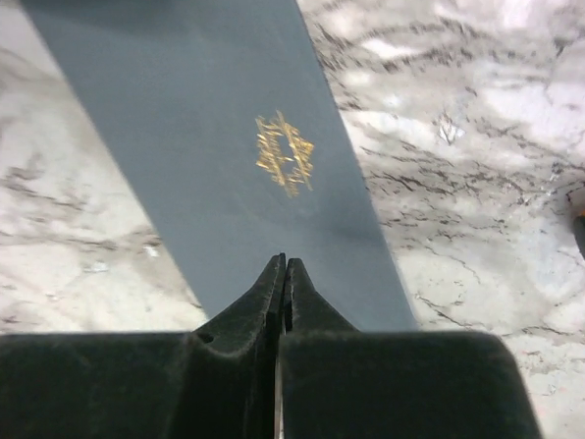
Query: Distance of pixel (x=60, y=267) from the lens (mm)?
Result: roughly 240 mm
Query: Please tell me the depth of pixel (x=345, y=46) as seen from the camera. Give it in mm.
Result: roughly 140 mm
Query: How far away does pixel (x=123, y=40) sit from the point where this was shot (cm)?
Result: roughly 16.2 cm
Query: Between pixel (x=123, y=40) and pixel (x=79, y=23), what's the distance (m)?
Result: roughly 0.021 m
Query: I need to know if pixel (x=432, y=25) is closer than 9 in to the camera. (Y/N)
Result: Y
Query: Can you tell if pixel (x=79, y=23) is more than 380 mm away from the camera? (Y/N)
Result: N
